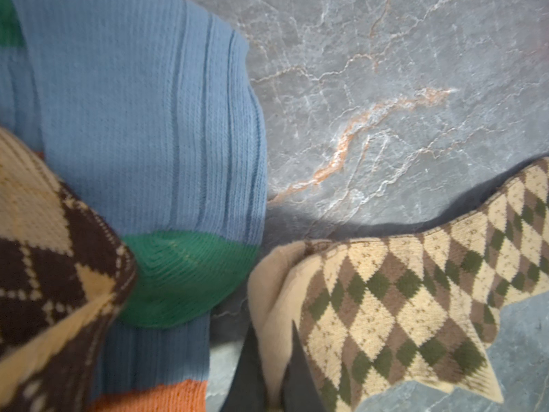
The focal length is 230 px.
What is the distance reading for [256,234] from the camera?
0.098 meters

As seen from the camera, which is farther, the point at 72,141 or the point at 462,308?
the point at 462,308

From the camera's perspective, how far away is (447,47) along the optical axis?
0.153 m

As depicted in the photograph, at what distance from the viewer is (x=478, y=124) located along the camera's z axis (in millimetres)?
169

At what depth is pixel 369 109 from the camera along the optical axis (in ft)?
0.440

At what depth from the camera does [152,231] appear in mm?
87

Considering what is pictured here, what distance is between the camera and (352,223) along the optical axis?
136mm

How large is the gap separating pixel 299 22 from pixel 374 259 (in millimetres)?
125

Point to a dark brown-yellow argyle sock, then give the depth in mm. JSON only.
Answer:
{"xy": [4, 249], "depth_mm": 71}

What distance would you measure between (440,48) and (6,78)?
0.216 m

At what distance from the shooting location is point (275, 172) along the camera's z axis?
116 mm

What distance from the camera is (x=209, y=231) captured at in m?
0.090

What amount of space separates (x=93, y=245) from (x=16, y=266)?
0.026 meters

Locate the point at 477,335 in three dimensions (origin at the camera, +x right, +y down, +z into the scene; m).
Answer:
(0.143, 0.086, 0.171)

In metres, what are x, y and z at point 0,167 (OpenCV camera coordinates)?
(-0.083, -0.011, 0.066)

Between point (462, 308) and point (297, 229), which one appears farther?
point (462, 308)

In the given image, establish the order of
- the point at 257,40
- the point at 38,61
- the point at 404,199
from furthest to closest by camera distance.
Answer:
the point at 404,199, the point at 257,40, the point at 38,61

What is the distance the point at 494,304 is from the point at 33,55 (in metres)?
0.287
